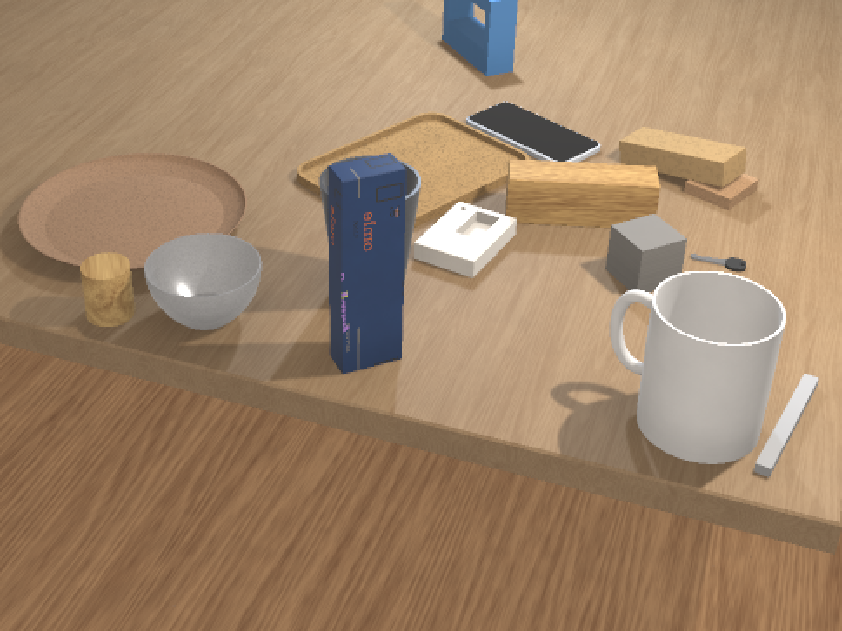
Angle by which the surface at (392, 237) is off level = 90 deg
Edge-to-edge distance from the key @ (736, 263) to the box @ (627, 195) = 0.050m
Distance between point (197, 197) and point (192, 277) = 0.158m
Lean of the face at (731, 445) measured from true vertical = 1 deg
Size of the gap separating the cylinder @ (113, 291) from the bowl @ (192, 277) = 0.013m
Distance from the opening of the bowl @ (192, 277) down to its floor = 0.047m
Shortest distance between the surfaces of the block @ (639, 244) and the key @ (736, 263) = 0.034m
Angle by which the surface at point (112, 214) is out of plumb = 90 deg
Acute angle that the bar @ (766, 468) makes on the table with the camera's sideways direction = 60 deg
